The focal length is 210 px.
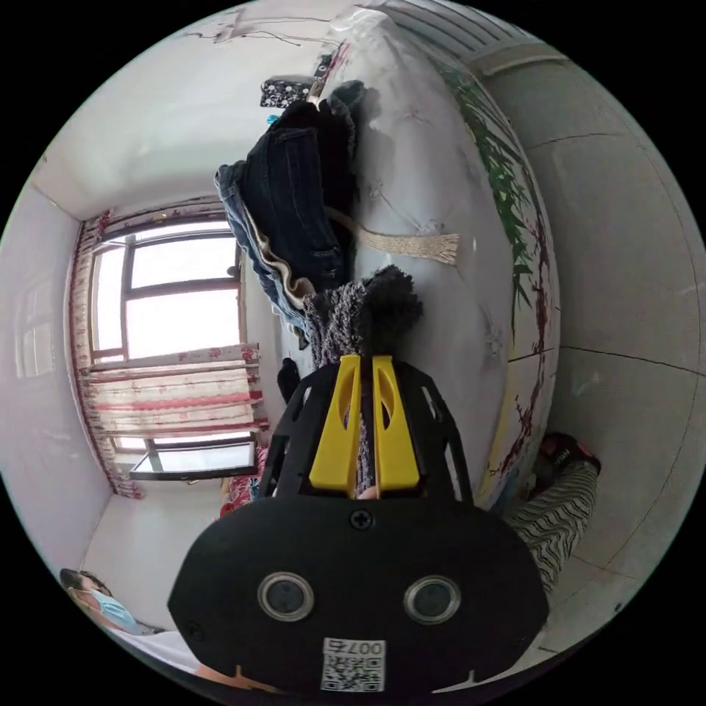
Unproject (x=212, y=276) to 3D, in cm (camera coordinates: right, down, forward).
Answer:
(-151.2, -88.4, 179.2)

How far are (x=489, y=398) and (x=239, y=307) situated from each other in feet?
7.562

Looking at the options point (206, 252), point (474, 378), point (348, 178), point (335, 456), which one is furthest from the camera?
point (206, 252)

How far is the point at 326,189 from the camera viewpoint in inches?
10.13

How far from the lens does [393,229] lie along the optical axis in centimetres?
20.5

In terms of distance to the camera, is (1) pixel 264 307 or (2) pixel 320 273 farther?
(1) pixel 264 307

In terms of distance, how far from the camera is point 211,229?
5.303ft

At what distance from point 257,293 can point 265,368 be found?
734mm

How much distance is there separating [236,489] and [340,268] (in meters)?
1.985

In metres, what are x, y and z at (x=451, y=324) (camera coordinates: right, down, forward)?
(0.081, -0.030, 0.162)

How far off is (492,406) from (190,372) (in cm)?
219.4

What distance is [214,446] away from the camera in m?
1.952

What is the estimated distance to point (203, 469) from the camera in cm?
152.8

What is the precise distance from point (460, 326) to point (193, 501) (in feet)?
9.661

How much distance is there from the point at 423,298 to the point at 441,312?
0.99 inches

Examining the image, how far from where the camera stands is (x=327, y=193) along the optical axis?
26.3 centimetres

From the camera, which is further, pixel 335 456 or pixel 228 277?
pixel 228 277

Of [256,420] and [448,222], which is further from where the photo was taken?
[256,420]

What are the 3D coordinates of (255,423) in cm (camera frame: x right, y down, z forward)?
(-102.4, 64.8, 193.2)

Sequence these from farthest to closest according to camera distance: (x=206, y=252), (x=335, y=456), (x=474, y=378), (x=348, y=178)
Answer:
(x=206, y=252)
(x=348, y=178)
(x=474, y=378)
(x=335, y=456)

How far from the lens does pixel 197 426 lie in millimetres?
1702

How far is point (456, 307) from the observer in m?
0.156

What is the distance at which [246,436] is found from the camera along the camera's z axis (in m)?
2.069
